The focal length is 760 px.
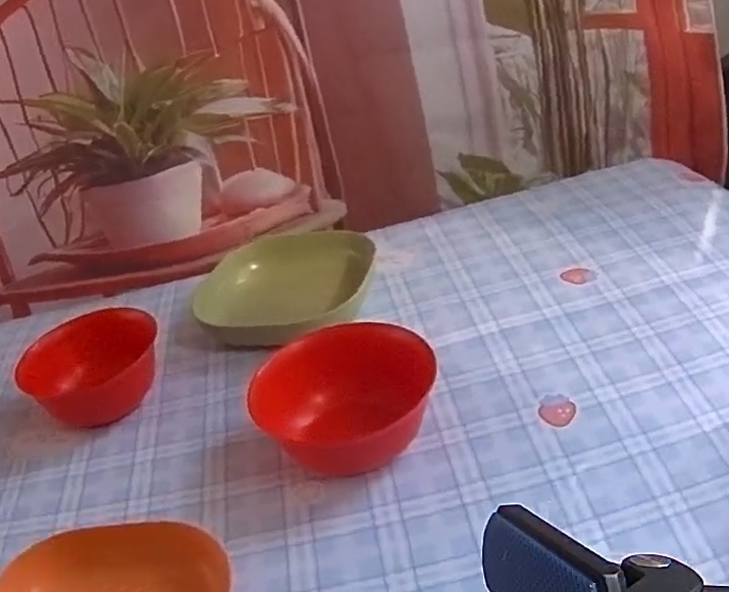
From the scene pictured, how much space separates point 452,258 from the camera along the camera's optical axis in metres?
0.669

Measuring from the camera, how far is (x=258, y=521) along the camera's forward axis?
443 millimetres

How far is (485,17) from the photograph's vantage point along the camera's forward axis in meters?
0.820

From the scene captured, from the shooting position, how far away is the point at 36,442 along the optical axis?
0.549 metres

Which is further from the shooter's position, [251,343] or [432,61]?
[432,61]

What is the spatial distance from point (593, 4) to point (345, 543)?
688mm

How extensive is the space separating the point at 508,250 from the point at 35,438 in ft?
1.399

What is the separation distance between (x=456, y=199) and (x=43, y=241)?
507 millimetres

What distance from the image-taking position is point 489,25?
826 mm

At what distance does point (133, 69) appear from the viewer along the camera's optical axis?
779mm

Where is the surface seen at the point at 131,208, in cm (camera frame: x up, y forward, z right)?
(10.4, 85.6, -27.0)

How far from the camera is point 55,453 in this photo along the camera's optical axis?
53.1 cm

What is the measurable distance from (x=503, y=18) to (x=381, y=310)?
0.414 m

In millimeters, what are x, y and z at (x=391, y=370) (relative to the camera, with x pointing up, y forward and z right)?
(-49, 501, 18)

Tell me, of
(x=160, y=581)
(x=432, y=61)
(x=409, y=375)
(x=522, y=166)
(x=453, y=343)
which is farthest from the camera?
(x=522, y=166)

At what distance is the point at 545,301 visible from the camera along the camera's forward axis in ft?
1.918

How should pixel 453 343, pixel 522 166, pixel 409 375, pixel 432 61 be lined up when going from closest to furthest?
pixel 409 375 < pixel 453 343 < pixel 432 61 < pixel 522 166

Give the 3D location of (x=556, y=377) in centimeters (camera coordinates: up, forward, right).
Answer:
(-5.4, 50.6, 13.1)

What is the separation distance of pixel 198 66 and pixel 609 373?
543mm

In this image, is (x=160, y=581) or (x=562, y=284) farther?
(x=562, y=284)

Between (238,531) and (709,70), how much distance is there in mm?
789

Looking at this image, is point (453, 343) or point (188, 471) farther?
point (453, 343)

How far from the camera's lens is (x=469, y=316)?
0.588 meters
